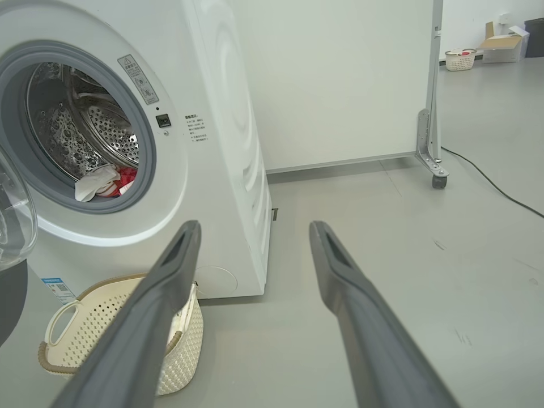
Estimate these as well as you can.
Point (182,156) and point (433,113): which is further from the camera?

point (433,113)

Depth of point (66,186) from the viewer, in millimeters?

538

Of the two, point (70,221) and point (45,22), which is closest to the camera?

point (45,22)

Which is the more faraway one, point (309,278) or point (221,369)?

point (309,278)

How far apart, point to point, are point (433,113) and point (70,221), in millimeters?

1101

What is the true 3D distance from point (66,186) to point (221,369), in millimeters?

483

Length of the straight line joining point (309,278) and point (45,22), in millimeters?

692

